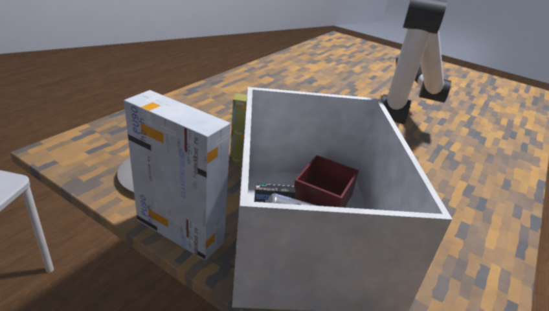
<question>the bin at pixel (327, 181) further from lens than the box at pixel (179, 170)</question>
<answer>yes</answer>
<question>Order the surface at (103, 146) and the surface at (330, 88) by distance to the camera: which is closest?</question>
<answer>the surface at (103, 146)</answer>
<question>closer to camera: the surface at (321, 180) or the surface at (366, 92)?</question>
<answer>the surface at (321, 180)</answer>
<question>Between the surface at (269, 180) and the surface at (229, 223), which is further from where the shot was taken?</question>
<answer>the surface at (269, 180)</answer>
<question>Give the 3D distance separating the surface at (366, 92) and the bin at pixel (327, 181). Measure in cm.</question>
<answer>65.9cm</answer>
